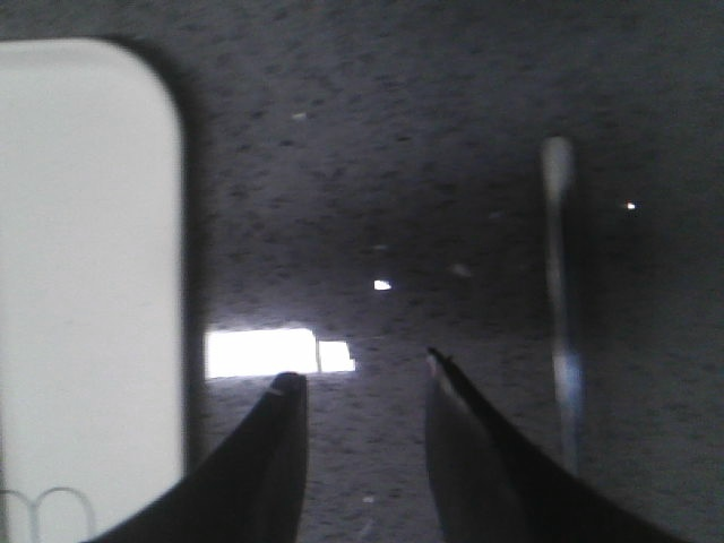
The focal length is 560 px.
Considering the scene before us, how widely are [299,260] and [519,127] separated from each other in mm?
91

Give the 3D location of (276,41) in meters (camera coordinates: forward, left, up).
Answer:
(0.194, 0.028, 0.075)

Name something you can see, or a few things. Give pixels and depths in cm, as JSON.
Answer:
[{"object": "tray", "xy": [89, 248], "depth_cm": 20.1}]

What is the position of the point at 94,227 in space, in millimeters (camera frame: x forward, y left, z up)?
(200, 94, 11)

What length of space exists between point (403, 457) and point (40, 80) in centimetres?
18.5

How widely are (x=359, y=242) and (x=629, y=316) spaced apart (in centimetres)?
10.1

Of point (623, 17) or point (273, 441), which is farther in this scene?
point (623, 17)

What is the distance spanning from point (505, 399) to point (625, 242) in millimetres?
71

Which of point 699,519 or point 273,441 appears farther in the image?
point 699,519

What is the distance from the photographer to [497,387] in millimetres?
206

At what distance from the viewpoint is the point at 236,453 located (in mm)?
82

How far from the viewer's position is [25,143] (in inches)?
7.75

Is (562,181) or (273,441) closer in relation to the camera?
(273,441)

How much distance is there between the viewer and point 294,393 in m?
0.10

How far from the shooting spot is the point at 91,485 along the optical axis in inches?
8.31

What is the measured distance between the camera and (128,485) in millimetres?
211

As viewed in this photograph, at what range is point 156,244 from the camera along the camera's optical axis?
7.85 inches

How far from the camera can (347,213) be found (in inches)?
7.86
